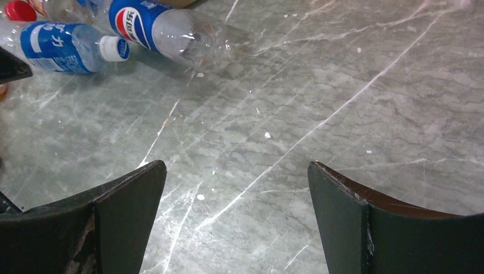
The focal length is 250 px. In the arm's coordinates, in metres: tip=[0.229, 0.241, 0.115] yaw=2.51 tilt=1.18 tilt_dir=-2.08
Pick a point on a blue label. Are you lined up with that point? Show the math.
Blue label: pixel (49, 49)
Spot straight below the gripper: (269, 184)
Offset right in the image ≈ -0.251 m
Offset up in the image ≈ 0.157 m
Image right, in the arm's axes = (cos(yaw), sin(yaw)) = (cos(2.51), sin(2.51)) = (-0.807, 0.590)
Image up, in the arm's axes = (-sin(yaw), cos(yaw)) = (-0.590, -0.807)
Move = offset right × image right + offset up × image up = -0.251 × (-0.807, 0.590) + 0.157 × (-0.590, -0.807) = (0.110, -0.275) m
Target = tip + move = (0.229, 0.241) + (0.110, -0.275) = (0.339, -0.034) m
Distance to move = √(0.110² + (-0.275)²) = 0.296 m
Lined up (within 0.02 m)? 0.296 ≥ 0.02, so no
